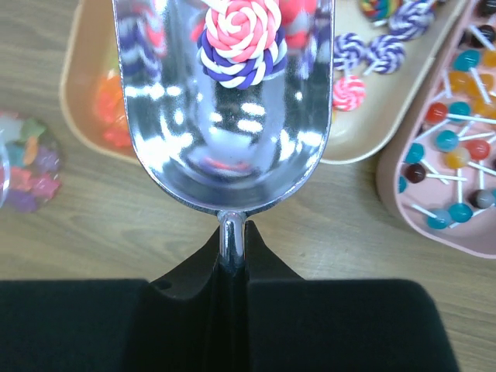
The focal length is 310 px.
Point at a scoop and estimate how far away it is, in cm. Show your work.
Position in the image: (229, 151)
Edge pixels: (130, 132), (326, 138)
Apparent size = √((326 − 130)² + (138 − 132)²) = 196 px
True size ≈ 6.9 cm
Depth = focal length × true size / apparent size = 310 × 6.9 / 196 = 10.9 cm
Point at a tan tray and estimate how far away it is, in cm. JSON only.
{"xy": [91, 36], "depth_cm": 19.7}
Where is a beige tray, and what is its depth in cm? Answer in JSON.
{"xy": [360, 132], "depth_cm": 20.4}
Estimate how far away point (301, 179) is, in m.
0.110
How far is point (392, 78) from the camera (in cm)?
19.9
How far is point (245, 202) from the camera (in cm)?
10.6
